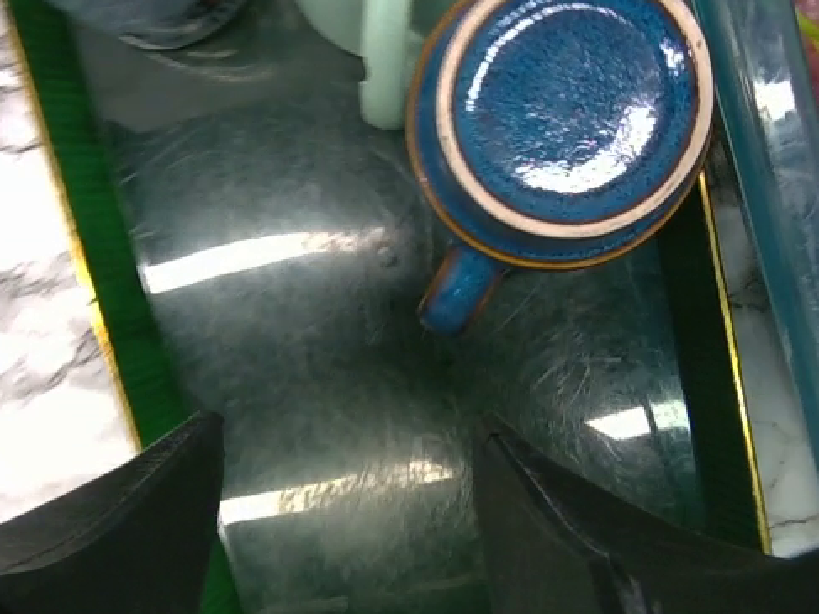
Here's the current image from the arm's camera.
If this camera image were flipped horizontally twice, which side of the pale green ceramic mug at pixel [385, 5] would the dark blue glazed ceramic mug at pixel [562, 96] be on: right or left? Answer: Right
If every pixel's x is replaced by image width minus x, does the dark blue glazed ceramic mug at pixel [562, 96] then sit to the left or right of the pale green ceramic mug at pixel [385, 5]? Answer: Left
